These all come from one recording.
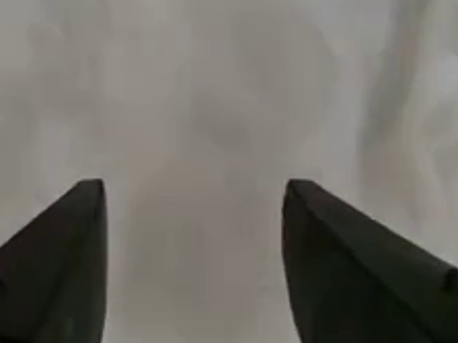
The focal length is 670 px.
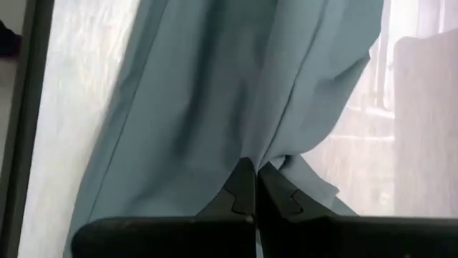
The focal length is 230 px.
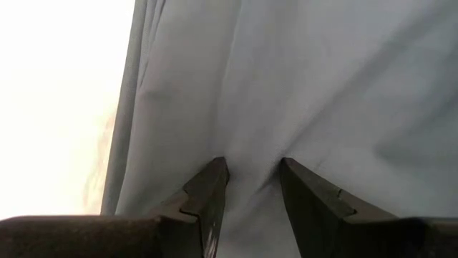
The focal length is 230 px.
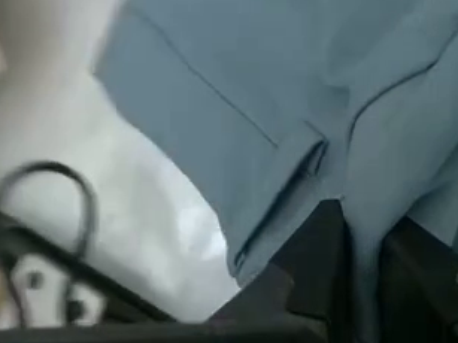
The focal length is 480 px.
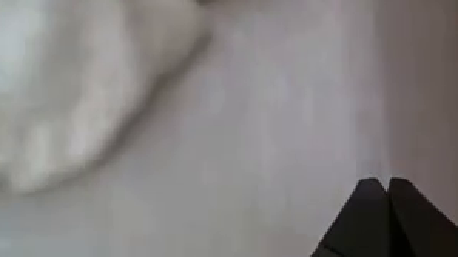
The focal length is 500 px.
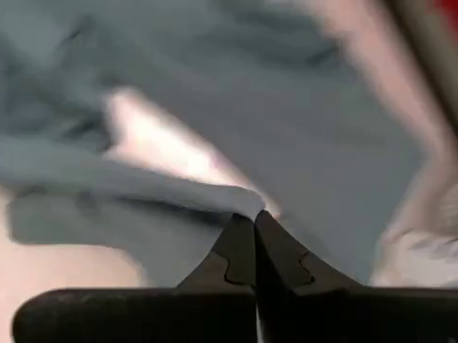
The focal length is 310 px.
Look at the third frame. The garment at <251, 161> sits 11 cm from the camera.
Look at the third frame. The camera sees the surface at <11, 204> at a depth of 10 cm.
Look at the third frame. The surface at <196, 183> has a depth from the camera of 8 cm.
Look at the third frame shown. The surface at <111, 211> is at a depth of 11 cm.
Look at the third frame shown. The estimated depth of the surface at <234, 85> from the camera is 11 cm.
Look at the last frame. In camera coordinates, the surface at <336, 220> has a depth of 41 cm.
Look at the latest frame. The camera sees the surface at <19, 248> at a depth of 31 cm.
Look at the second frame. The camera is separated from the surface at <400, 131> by 39 cm.
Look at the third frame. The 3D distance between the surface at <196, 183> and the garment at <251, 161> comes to 4 cm.
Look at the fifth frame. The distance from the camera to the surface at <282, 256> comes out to 27 cm.
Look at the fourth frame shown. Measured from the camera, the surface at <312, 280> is 7 cm away.
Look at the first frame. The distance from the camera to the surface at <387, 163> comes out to 17 cm.
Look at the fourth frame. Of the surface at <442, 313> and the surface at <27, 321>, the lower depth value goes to the surface at <442, 313>.
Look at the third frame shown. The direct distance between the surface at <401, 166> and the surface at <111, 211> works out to 14 cm.
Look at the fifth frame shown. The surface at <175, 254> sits 28 cm from the camera.
